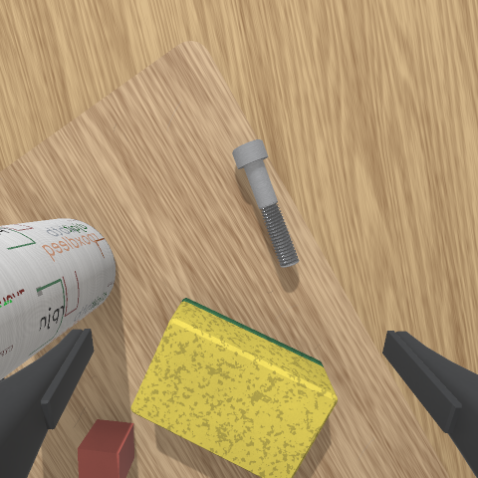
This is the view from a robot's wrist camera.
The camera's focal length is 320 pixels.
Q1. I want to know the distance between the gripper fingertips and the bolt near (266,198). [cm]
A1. I estimate 10.1 cm.

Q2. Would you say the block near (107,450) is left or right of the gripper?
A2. Left for the block near (107,450).

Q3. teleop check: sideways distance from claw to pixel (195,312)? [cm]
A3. Probably 1.7 cm to the left.

